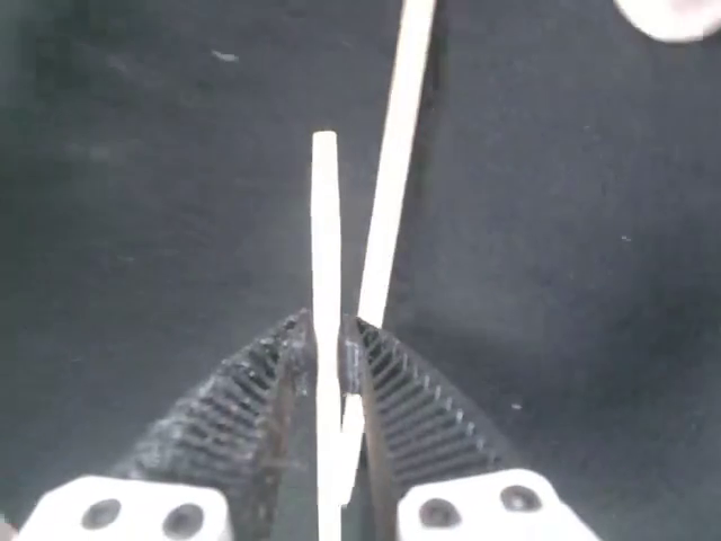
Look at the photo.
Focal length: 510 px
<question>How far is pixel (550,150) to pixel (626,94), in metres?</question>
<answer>0.027 m</answer>
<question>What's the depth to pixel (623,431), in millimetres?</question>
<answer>162 mm</answer>
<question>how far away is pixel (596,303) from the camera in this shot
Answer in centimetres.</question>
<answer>15.7 cm</answer>
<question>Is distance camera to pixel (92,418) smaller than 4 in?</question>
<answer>no</answer>
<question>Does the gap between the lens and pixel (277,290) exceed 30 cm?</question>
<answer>no</answer>
